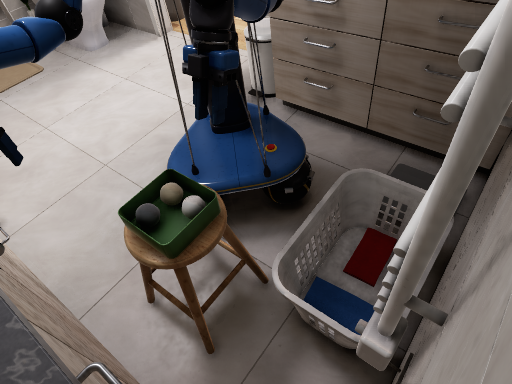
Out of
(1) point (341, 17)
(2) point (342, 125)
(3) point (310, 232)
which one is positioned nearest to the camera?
(3) point (310, 232)

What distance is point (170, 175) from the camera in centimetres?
103.4

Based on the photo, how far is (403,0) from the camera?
1230mm

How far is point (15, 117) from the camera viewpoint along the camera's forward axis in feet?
7.46

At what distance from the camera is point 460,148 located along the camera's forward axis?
34.4 centimetres

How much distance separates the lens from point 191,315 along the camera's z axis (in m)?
1.09

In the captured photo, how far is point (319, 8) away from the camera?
144.4cm

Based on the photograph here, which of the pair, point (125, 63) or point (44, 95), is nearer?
point (44, 95)

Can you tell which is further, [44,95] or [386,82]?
[44,95]

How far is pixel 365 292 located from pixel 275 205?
1.721 ft

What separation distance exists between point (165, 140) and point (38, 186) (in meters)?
0.69

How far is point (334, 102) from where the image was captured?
171.7 cm

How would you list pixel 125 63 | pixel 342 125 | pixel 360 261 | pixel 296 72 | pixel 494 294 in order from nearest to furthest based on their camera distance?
pixel 494 294 < pixel 360 261 < pixel 296 72 < pixel 342 125 < pixel 125 63

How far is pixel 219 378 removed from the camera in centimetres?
111.0

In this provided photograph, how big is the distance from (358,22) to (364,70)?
0.20 metres

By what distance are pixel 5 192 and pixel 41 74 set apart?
4.125ft

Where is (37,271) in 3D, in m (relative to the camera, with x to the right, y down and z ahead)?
(-0.912, 0.332, 1.458)

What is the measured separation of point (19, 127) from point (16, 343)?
2.29 metres

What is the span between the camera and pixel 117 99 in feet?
7.48

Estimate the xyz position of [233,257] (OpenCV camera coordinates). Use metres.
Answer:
(-0.090, 0.262, 1.397)

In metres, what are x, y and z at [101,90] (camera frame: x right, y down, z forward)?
(-1.052, -0.691, 2.378)

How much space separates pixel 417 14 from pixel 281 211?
35.21 inches
